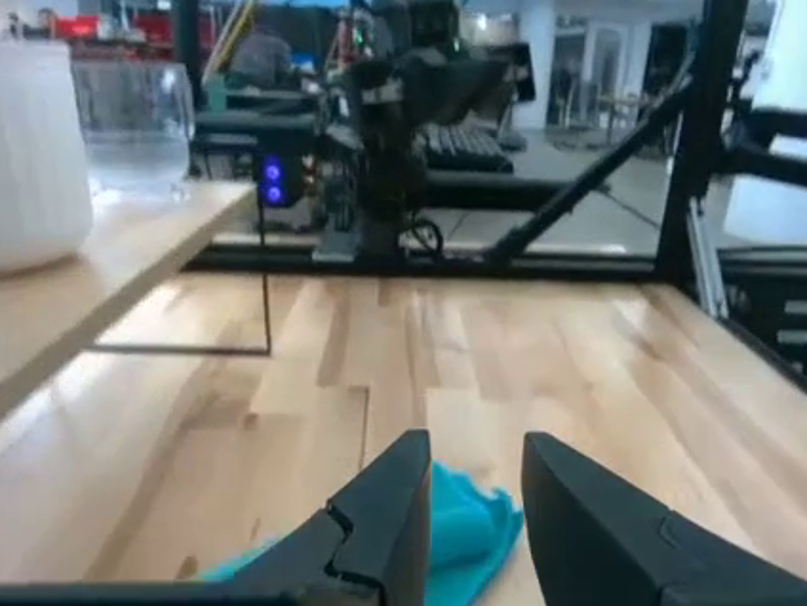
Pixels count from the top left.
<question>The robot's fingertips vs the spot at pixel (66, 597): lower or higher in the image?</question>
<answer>higher</answer>
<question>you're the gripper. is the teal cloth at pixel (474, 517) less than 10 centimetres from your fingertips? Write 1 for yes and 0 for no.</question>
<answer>0</answer>
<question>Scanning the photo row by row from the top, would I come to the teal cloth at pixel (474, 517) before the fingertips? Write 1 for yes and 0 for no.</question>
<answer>0</answer>
